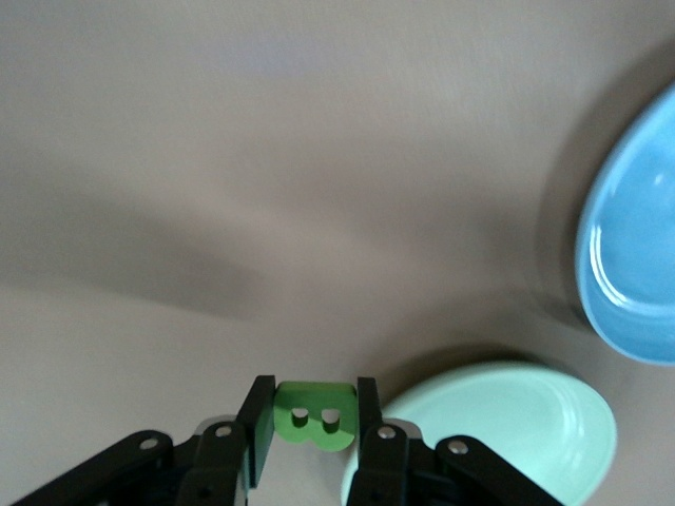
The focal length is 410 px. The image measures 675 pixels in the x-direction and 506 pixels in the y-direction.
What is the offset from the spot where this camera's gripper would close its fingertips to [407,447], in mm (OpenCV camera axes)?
(29, -10, -52)

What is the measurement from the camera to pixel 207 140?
0.19 metres

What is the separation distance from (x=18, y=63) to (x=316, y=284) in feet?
0.54

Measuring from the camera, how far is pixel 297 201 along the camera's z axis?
20.9 cm

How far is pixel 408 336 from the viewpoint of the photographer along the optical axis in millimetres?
256

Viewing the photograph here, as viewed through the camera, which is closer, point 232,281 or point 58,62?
point 58,62

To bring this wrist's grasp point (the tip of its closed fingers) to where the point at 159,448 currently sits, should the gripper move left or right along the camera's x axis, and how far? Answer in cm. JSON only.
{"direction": "left", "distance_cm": 3.7}

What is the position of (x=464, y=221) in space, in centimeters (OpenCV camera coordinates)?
(6.9, -2.0, 22.6)

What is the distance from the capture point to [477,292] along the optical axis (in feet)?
0.81

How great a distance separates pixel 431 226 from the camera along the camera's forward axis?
22.5cm

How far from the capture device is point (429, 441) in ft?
0.97

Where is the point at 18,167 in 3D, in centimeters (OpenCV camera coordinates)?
(-14.7, -4.1, 18.4)

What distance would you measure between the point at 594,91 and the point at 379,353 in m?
0.19

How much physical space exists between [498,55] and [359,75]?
67 millimetres

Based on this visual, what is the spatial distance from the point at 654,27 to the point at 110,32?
24.8 cm

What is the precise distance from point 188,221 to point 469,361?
19.6 cm

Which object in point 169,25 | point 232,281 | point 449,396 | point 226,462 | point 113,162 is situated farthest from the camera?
point 449,396

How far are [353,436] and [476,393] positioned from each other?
162 mm

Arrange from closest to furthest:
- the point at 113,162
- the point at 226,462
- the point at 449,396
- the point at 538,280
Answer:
1. the point at 226,462
2. the point at 113,162
3. the point at 538,280
4. the point at 449,396

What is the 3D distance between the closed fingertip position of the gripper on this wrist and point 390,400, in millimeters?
126

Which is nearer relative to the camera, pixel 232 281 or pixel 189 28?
pixel 189 28

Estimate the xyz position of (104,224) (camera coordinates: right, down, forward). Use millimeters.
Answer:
(-117, -17, 201)

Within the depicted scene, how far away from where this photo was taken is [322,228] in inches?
8.55

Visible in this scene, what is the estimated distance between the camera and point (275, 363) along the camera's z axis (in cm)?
25.1

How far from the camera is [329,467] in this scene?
11.73 inches

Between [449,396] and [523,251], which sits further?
[449,396]

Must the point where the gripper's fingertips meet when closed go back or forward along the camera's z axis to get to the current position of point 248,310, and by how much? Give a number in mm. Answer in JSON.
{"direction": "forward", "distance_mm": 68}
